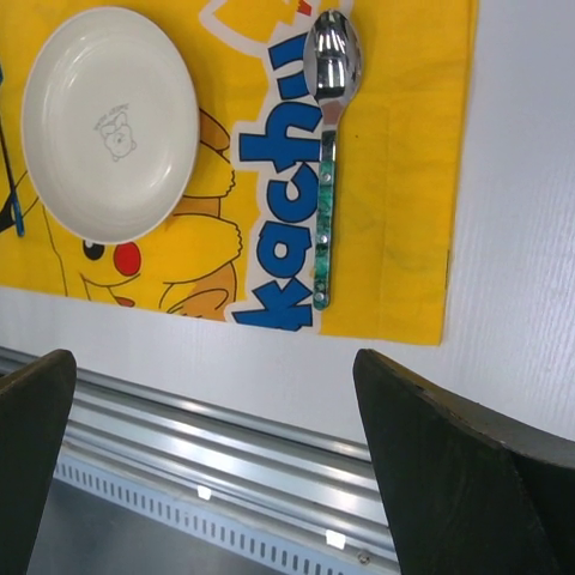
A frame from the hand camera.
Would a move to the left bring the gripper in line with the spoon near (333,60)? Answer yes or no.
Answer: No.
Is the thin blue utensil handle near (325,215) positioned to the left or right of the gripper in this frame?
Answer: Right.
Is the spoon near (333,60) beyond where the jaws end up after a 50 centimeters advance along their pointing direction? Answer yes or no.
Answer: No.
How far is the thin blue utensil handle near (325,215) from me, looking through this camera (cm)? Round it.
Answer: 36 centimeters.
